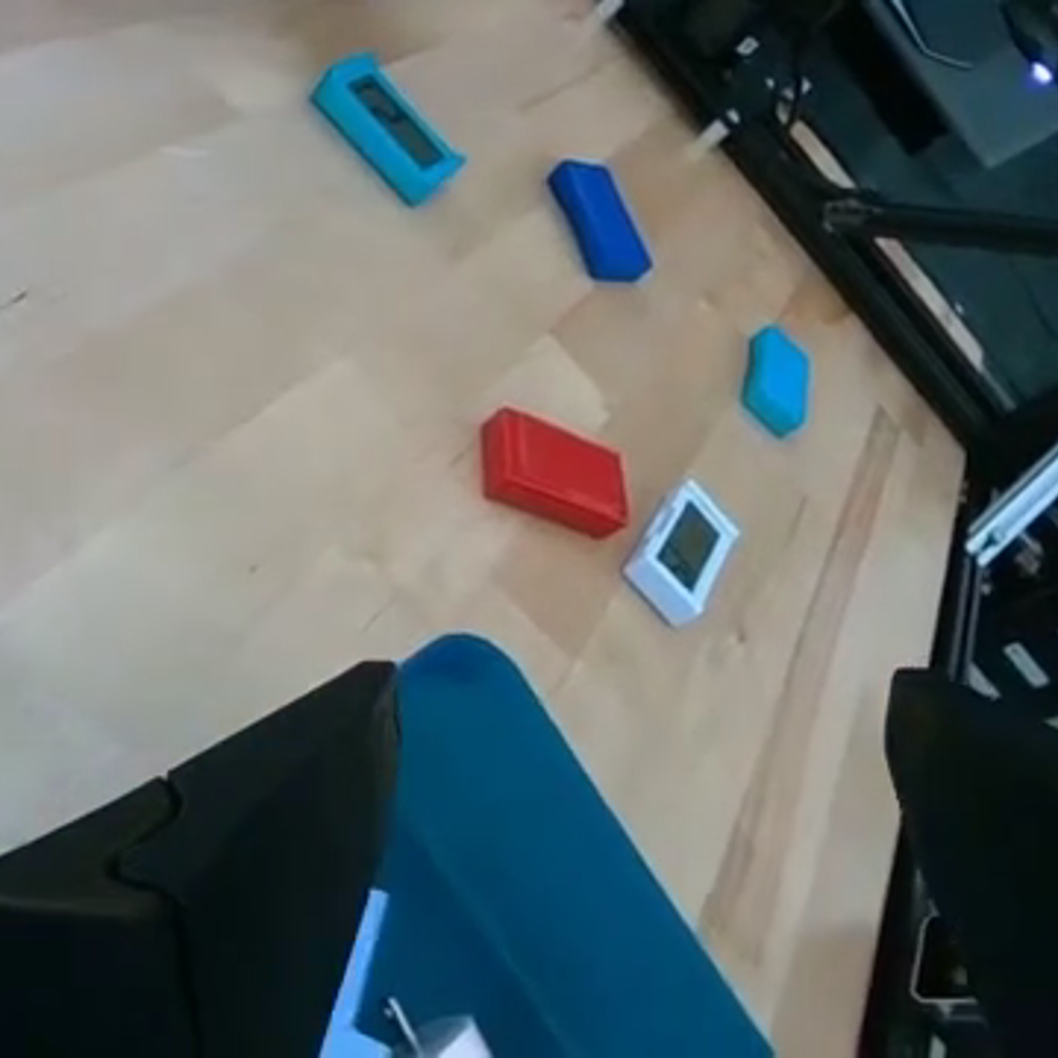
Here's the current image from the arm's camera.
The red charger block @ x=553, y=471 to the blue block @ x=586, y=189, how far (inches)? Round it. Answer in JSON. Answer: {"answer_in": 7}
